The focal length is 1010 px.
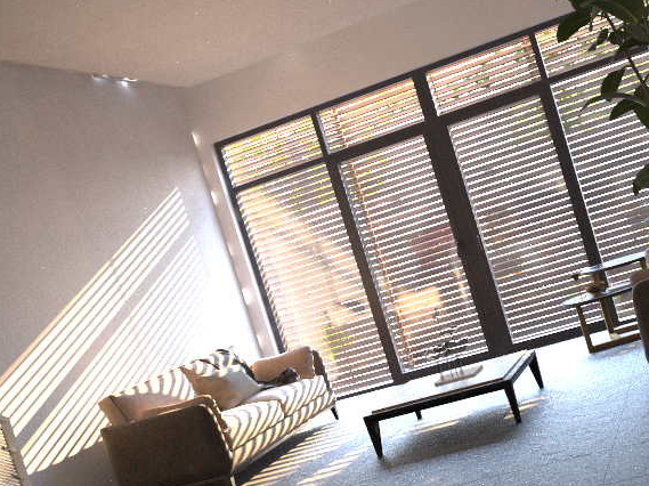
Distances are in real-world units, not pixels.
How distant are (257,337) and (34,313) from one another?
343 centimetres

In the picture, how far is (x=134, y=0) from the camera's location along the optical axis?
7.06 metres

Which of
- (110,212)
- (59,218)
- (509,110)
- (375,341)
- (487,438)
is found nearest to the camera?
(487,438)

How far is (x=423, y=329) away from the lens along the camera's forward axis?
397 inches

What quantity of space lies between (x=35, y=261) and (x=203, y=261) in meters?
2.53

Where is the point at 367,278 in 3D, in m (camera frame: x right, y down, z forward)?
(0.44, 0.36, 10.16)

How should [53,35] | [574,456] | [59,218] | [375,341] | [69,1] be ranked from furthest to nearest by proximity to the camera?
[375,341]
[59,218]
[53,35]
[69,1]
[574,456]

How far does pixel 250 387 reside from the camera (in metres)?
8.41

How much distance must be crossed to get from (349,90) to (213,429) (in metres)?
4.18

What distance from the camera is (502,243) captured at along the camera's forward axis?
9.75 meters

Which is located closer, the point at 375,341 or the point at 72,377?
the point at 72,377

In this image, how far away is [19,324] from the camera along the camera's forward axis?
7.23 m

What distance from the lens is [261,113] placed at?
1032cm

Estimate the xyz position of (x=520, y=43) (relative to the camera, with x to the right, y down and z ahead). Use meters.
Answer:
(1.85, -1.87, 9.54)

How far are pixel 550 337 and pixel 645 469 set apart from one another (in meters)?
5.17

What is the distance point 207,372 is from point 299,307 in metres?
2.21

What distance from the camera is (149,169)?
31.4 ft

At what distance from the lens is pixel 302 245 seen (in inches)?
412

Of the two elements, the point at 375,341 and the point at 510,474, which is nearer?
the point at 510,474

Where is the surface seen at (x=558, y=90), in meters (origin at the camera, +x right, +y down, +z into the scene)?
(2.19, -1.43, 9.46)

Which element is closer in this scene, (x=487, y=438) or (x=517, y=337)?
(x=487, y=438)

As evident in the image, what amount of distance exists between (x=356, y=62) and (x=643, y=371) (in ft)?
14.8

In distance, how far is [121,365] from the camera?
818 centimetres
